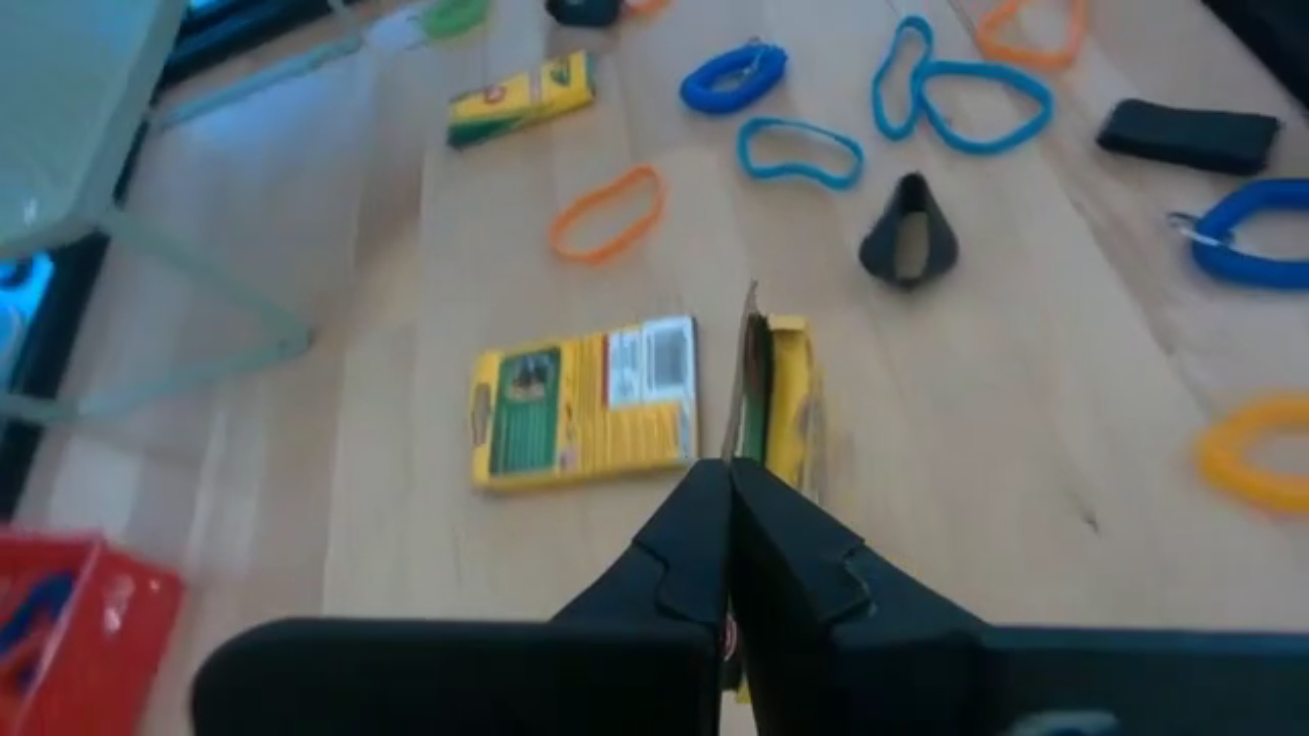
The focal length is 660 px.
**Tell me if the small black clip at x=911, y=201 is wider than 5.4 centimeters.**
Nope.

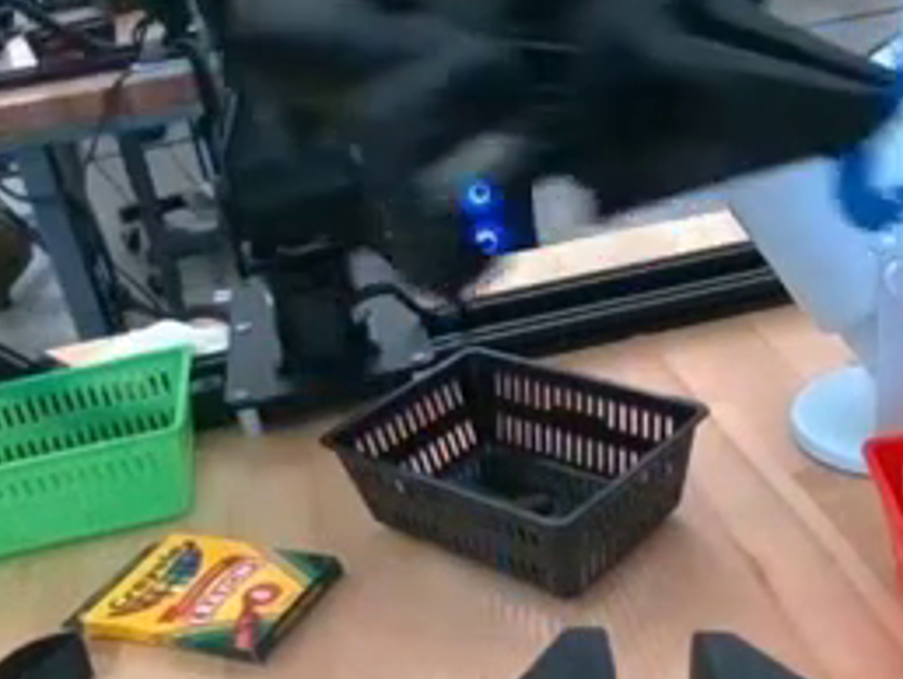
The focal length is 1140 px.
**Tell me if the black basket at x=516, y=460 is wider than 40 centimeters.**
Nope.

